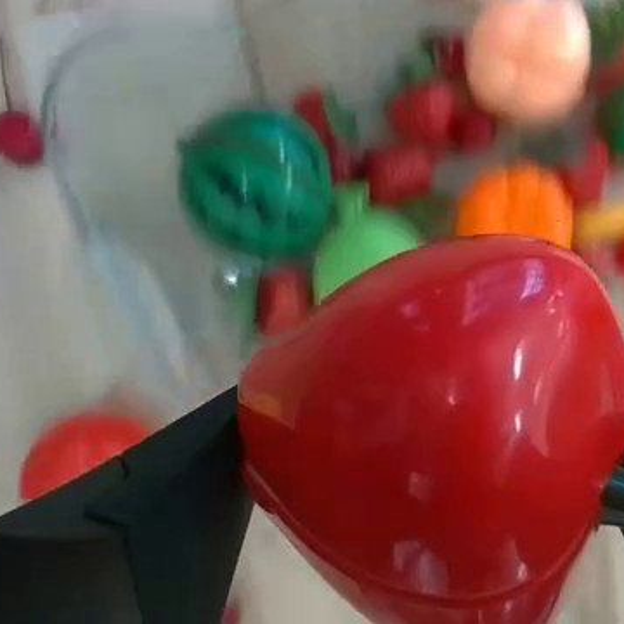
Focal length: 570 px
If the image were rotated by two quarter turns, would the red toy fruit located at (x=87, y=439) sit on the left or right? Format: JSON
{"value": "right"}
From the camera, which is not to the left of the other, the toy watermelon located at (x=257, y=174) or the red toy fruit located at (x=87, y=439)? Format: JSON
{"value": "the toy watermelon"}
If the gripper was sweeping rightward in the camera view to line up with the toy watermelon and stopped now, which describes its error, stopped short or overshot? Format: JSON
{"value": "overshot"}
